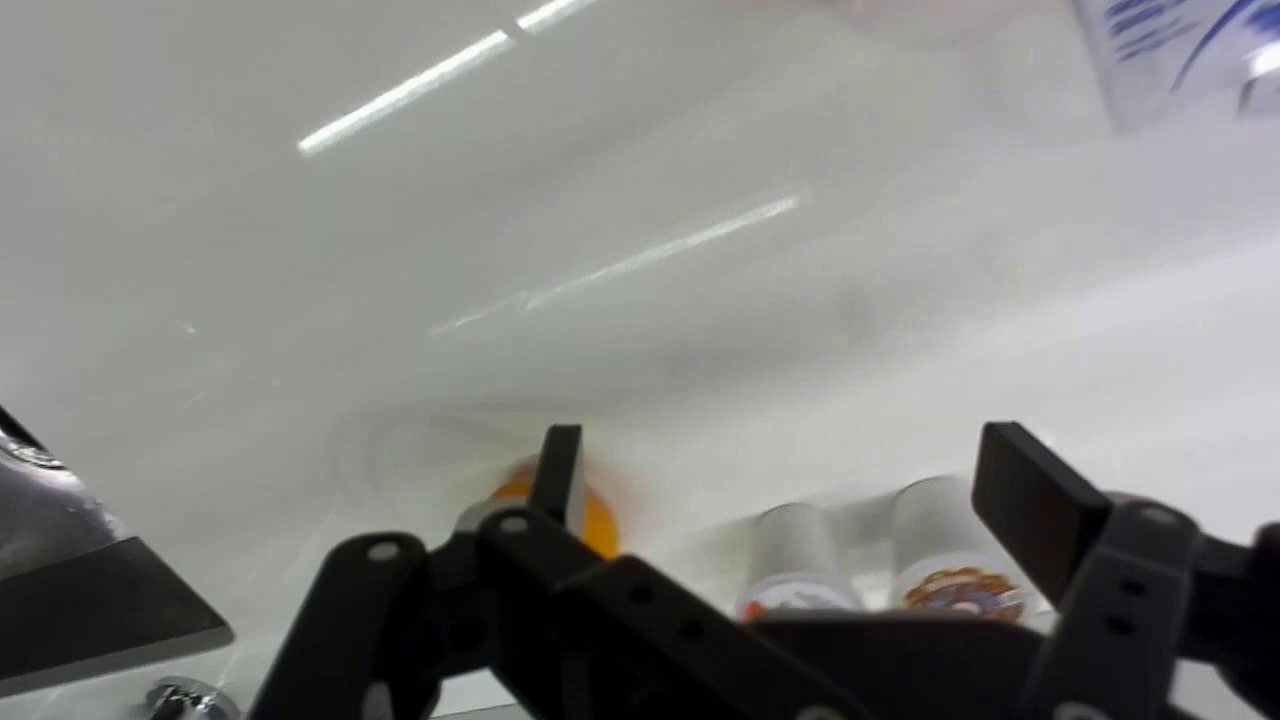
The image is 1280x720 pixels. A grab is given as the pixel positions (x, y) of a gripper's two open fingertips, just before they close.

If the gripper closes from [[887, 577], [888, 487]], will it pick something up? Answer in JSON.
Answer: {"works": false, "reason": "slips"}

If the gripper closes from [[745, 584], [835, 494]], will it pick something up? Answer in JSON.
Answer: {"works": true}

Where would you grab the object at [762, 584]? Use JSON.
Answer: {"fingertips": [[712, 560], [838, 497]]}

